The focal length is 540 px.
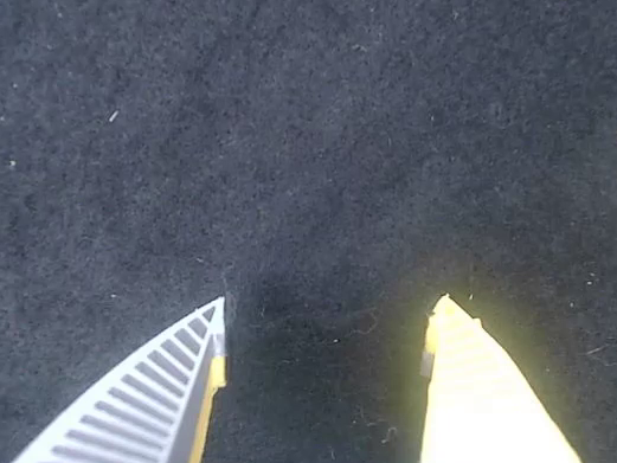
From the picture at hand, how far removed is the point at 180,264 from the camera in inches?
5.14

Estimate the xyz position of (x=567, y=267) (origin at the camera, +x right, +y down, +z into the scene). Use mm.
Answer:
(65, 9, 139)

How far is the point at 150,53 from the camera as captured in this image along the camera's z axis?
0.125 meters

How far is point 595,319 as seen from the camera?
0.141 metres

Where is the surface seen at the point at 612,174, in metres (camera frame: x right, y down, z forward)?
(0.076, -0.014, 0.138)

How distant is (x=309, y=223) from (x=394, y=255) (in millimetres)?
23

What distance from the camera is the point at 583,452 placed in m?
0.144

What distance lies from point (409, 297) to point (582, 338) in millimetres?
46

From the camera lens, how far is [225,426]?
0.444ft

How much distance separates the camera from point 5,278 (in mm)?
128

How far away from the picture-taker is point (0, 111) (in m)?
0.124

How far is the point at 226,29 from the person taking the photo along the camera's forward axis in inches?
4.97

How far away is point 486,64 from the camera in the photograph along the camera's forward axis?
0.435ft

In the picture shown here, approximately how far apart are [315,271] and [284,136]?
3.4 centimetres

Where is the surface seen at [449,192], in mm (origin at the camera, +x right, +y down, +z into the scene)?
(35, -10, 135)

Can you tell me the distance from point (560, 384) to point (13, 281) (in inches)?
5.49

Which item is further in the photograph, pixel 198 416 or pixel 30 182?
pixel 30 182

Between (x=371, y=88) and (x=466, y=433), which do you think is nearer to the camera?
(x=466, y=433)

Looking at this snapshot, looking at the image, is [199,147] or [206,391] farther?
[199,147]

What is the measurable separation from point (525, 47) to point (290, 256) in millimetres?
76

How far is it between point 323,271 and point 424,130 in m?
0.042
